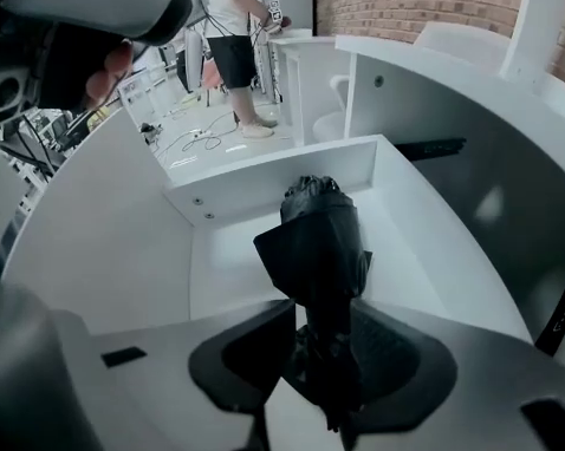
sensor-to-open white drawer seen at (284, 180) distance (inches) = 8.9
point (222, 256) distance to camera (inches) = 9.2
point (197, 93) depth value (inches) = 108.0
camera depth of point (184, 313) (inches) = 7.7
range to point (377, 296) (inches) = 6.8
